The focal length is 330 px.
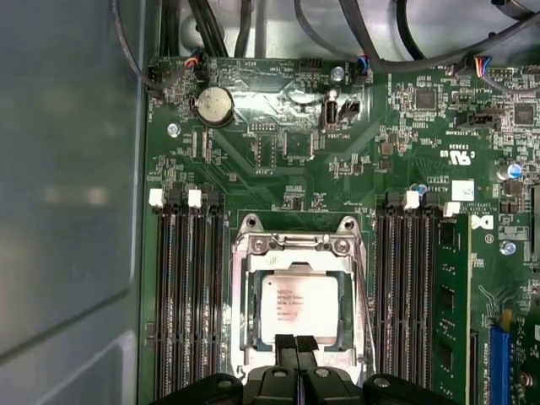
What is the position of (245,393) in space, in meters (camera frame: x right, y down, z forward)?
(-0.007, 0.056, 0.100)

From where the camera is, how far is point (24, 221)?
10.3cm

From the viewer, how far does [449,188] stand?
19.3 centimetres

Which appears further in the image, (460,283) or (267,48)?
(267,48)

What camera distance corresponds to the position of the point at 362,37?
157mm

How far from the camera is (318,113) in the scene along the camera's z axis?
7.64 inches

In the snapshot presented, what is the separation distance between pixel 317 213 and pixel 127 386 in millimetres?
145

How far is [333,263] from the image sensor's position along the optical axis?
185mm

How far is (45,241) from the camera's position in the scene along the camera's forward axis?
0.113 m

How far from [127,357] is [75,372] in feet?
0.181

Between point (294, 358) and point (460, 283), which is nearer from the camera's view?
point (294, 358)

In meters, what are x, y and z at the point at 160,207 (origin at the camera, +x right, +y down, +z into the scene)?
(-0.059, 0.000, 0.179)

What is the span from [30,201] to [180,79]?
0.117 metres

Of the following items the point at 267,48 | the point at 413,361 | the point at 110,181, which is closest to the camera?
the point at 110,181

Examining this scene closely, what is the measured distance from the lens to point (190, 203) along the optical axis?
17.5cm

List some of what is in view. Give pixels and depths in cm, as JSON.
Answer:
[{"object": "cpu cover", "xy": [295, 264], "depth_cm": 18.5}, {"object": "green motherboard", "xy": [278, 152], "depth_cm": 19.3}]

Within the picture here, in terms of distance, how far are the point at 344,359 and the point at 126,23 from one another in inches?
8.38

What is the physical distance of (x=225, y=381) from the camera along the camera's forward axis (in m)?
0.097
